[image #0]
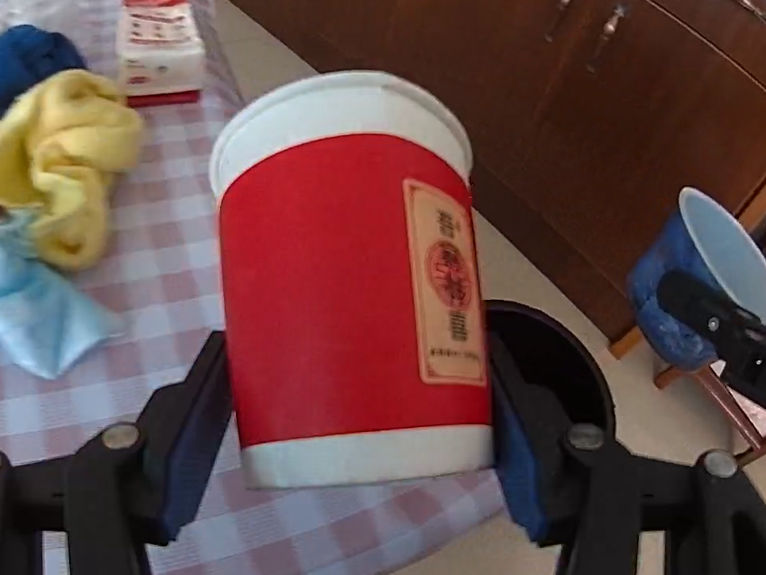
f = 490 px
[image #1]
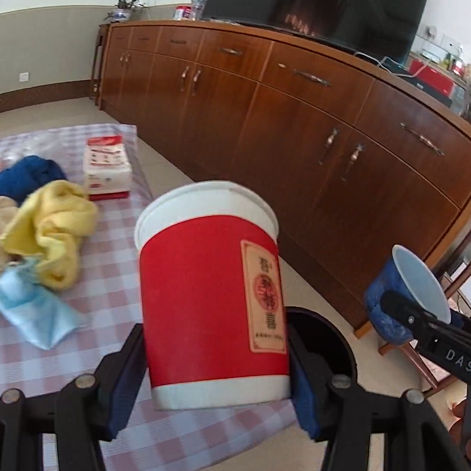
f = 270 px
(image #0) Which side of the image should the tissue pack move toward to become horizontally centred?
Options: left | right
right
